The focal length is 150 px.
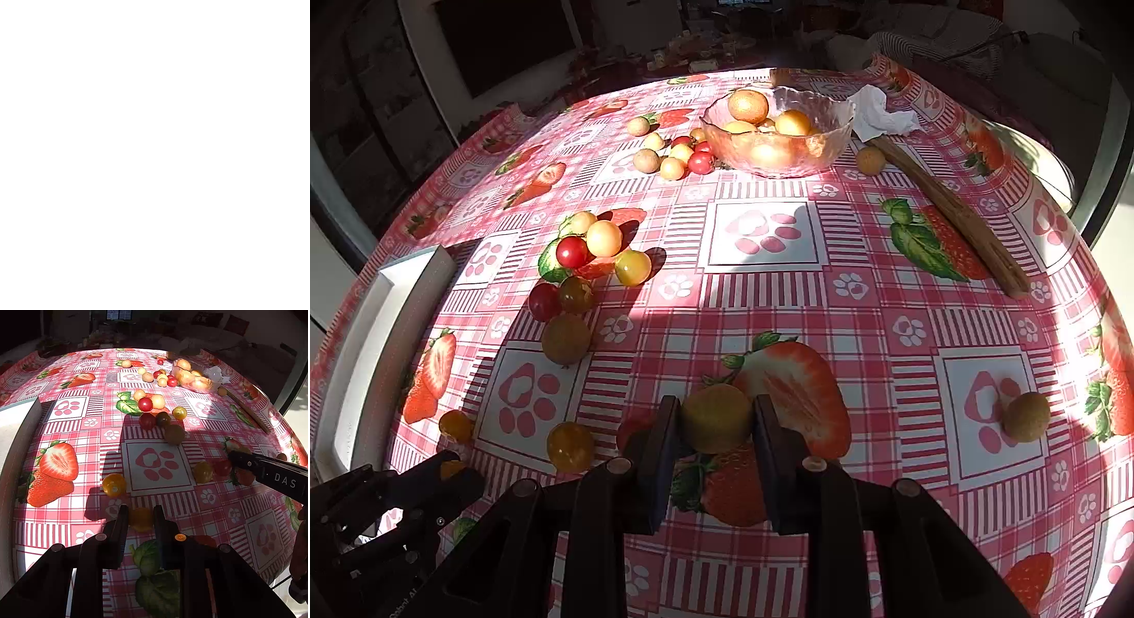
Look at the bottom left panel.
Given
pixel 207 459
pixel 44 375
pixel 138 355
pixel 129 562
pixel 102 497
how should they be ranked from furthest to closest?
pixel 138 355 > pixel 44 375 > pixel 207 459 > pixel 102 497 > pixel 129 562

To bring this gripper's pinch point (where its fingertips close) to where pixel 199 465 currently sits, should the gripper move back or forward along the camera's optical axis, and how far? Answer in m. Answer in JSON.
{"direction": "forward", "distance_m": 0.020}

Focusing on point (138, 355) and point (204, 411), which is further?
point (138, 355)

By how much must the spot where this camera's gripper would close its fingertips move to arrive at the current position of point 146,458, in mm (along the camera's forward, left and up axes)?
(33, -4, 48)

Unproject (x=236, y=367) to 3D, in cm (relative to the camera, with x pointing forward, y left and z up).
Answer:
(84.0, -67.7, 77.0)

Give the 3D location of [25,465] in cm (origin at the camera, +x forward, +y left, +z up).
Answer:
(12.4, 15.2, 0.0)

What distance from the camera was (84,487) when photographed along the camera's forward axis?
0.13 metres

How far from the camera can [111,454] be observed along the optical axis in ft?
0.51

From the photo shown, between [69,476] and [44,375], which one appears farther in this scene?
[44,375]

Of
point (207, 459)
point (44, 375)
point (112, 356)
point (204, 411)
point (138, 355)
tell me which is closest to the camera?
point (207, 459)

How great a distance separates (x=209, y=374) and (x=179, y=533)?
0.38m

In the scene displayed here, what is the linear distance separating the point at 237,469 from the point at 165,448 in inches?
4.12

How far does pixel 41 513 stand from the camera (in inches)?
4.03

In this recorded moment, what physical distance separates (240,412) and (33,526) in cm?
41.4

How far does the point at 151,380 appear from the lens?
0.27m

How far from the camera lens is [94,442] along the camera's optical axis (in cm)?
16.2

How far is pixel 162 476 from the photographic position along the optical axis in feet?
0.50

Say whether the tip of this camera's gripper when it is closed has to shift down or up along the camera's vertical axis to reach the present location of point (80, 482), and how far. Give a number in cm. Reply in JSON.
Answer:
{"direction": "up", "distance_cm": 2.4}

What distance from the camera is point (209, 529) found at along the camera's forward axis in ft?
0.41

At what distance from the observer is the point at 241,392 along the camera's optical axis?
36.4 cm

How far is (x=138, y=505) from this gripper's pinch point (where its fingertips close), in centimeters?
0.4

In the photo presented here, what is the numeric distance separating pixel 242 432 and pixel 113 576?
291mm

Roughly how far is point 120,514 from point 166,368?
41.7cm

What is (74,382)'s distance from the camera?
0.25 m

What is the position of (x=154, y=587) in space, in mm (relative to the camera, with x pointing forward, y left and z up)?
(88, -3, -100)

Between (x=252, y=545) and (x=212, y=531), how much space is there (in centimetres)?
6.2

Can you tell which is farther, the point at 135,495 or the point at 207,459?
the point at 207,459
